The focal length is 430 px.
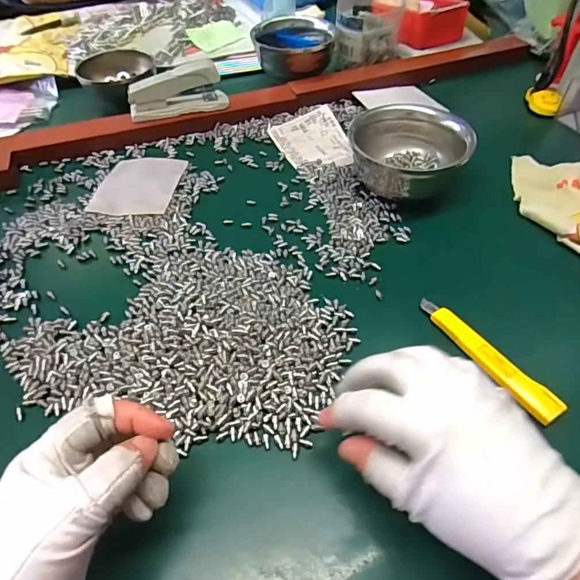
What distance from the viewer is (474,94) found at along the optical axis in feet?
2.102

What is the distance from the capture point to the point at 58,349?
348 millimetres

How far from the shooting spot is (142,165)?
0.523 meters

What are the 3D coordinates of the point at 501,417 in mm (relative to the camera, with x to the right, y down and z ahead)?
(106, 64, 213)

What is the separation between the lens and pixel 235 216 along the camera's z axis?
45.8cm

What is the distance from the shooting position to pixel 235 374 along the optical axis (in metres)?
0.324

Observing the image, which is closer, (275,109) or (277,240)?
(277,240)

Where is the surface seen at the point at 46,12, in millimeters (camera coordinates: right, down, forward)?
(-496, -565, 868)

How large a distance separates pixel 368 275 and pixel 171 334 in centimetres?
18.4

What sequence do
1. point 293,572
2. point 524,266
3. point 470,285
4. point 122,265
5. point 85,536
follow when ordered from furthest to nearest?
1. point 470,285
2. point 524,266
3. point 122,265
4. point 293,572
5. point 85,536

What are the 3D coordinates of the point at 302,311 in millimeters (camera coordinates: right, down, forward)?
(11, 19, 367)

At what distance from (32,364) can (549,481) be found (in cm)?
36.0

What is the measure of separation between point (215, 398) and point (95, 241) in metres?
0.231

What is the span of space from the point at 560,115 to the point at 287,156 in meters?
0.376

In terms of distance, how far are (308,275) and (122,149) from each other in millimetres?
325

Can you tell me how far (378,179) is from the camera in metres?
0.443

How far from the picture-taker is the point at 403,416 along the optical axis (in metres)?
0.212

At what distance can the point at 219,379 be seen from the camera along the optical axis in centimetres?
32.3

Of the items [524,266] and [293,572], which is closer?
[293,572]

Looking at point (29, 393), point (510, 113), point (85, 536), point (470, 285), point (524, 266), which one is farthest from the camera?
point (510, 113)

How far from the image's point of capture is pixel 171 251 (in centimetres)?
42.4

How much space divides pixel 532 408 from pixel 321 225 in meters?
0.251

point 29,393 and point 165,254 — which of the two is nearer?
point 29,393
